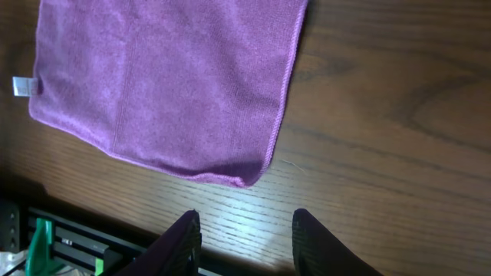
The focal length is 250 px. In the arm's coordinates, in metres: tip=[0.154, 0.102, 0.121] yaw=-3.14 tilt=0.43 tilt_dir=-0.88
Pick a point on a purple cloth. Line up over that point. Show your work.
Purple cloth: pixel (163, 73)
Spot straight below the gripper: (286, 161)
Offset right in the image ≈ -0.124 m
Offset up in the image ≈ 0.082 m
Image right, in the arm's axes = (cos(yaw), sin(yaw)) = (cos(-3.14), sin(-3.14)) = (-1.000, -0.002)
Image up, in the arm's axes = (-sin(yaw), cos(yaw)) = (0.002, -1.000)
Move = offset right * image right + offset up * image up = -0.124 * (-1.000, -0.002) + 0.082 * (0.002, -1.000) = (0.124, -0.082) m
Target = tip + move = (0.154, 0.102) + (0.124, -0.082) = (0.278, 0.020) m
Distance to move = sqrt(0.124^2 + (-0.082)^2) = 0.149 m
Already lined up (within 0.02 m)? 0.149 >= 0.02, so no
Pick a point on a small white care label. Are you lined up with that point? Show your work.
Small white care label: pixel (24, 83)
Spot straight below the gripper: (286, 161)
Offset right in the image ≈ -0.292 m
Offset up in the image ≈ 0.074 m
Image right, in the arm's axes = (cos(yaw), sin(yaw)) = (cos(-3.14), sin(-3.14)) = (-1.000, -0.002)
Image up, in the arm's axes = (-sin(yaw), cos(yaw)) = (0.002, -1.000)
Move = offset right * image right + offset up * image up = -0.292 * (-1.000, -0.002) + 0.074 * (0.002, -1.000) = (0.292, -0.073) m
Target = tip + move = (0.154, 0.102) + (0.292, -0.073) = (0.446, 0.029) m
Distance to move = sqrt(0.292^2 + (-0.073)^2) = 0.301 m
Lined up (within 0.02 m)? 0.301 >= 0.02, so no
